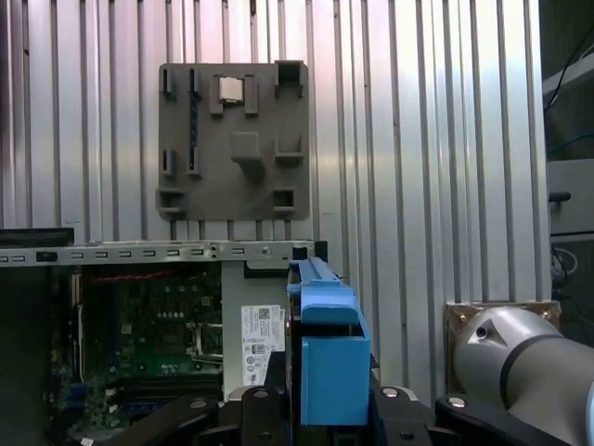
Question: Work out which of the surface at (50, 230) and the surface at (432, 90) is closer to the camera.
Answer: the surface at (50, 230)

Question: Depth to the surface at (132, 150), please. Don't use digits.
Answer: fifty-one centimetres

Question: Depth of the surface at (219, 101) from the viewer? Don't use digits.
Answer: fifty centimetres

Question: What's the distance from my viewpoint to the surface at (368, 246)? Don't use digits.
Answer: fifty-two centimetres

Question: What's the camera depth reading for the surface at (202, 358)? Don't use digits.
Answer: forty-nine centimetres

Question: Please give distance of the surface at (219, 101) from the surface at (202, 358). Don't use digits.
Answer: thirty-four centimetres

